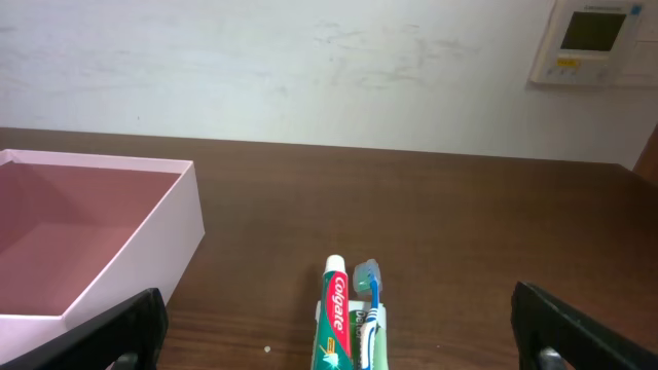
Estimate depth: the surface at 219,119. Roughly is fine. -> 61 cm.
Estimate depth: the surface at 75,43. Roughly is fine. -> 55 cm.
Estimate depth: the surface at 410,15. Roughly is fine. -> 51 cm.
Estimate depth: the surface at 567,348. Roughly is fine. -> 7 cm.
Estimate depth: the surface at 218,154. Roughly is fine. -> 57 cm.
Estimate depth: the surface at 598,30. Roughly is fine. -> 50 cm.
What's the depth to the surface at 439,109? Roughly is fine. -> 59 cm.
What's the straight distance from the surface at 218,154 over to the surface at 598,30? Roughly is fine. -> 63 cm.
